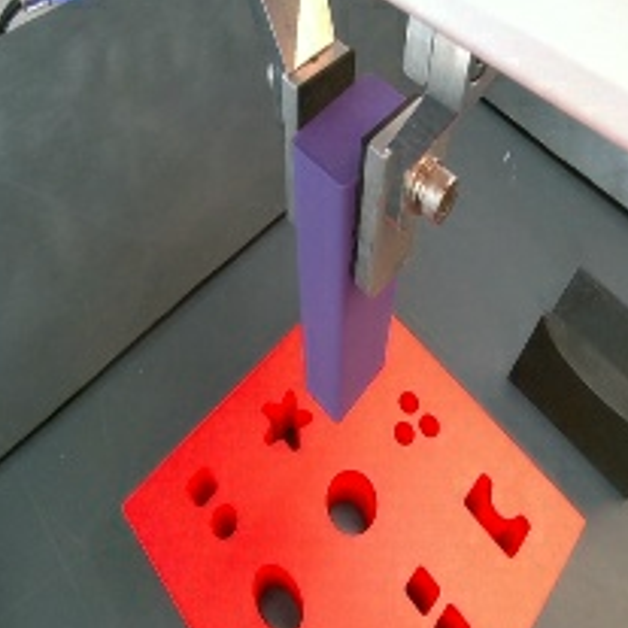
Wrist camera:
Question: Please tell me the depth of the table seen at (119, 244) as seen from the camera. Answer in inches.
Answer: 16.1 inches.

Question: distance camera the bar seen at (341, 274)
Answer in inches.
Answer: 5.8 inches.

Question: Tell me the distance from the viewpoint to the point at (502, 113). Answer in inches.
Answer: 23.4 inches.

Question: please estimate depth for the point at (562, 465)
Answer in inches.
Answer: 15.5 inches.

